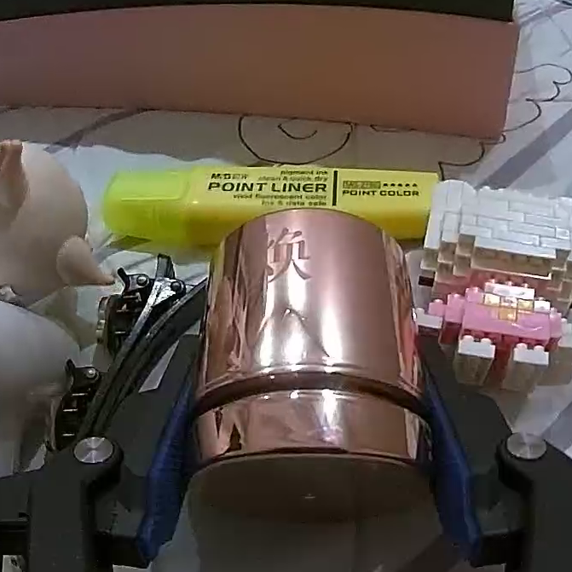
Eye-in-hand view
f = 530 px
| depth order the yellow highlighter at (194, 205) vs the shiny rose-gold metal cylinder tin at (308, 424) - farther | The yellow highlighter |
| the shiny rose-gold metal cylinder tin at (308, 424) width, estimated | 0.04 meters |
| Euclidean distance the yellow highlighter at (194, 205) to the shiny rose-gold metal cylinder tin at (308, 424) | 0.08 meters |
